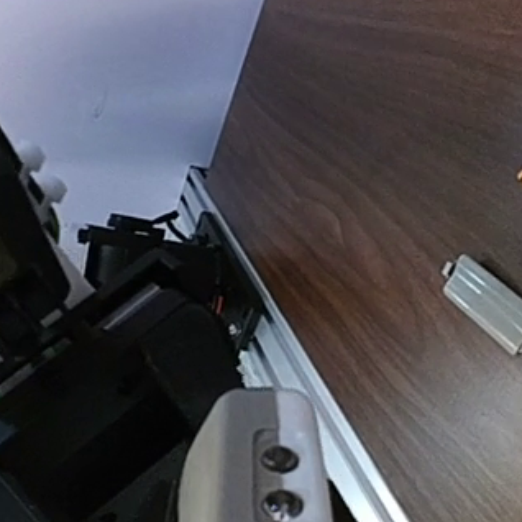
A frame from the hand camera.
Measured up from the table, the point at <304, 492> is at 0.18 meters.
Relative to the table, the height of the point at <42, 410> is 0.20 meters.
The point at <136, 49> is 0.12 meters above the table.
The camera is 0.22 meters above the table.
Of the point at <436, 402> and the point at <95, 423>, the point at <436, 402> is lower.
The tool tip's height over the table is 0.17 meters.
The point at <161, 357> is 0.18 meters above the table.
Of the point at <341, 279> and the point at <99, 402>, the point at <99, 402> is higher.
